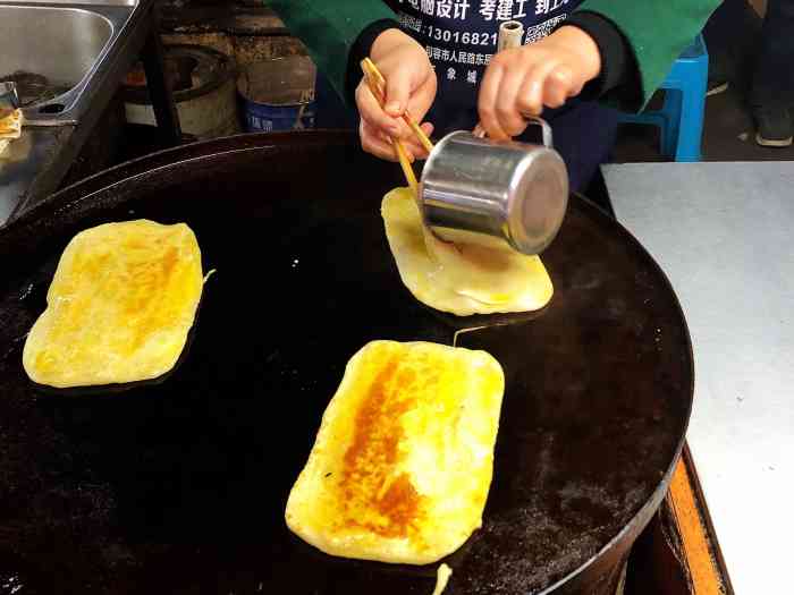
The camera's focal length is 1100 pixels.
<question>does the wooden chopstick at pixel column 394, row 141 sit closer to the lens than the egg on pancake at pixel column 402, row 455 does</question>
<answer>no</answer>
<question>How far are the point at column 750, row 151 and the metal cup at pixel column 495, row 192 from each other? Round it.</question>
<answer>Somewhere around 132 centimetres.</answer>
<question>Could you work out the distance between the blue bucket at pixel column 278, row 94 and the egg on pancake at pixel column 402, row 455? Round it.</question>
<answer>Roughly 124 centimetres in a straight line.</answer>
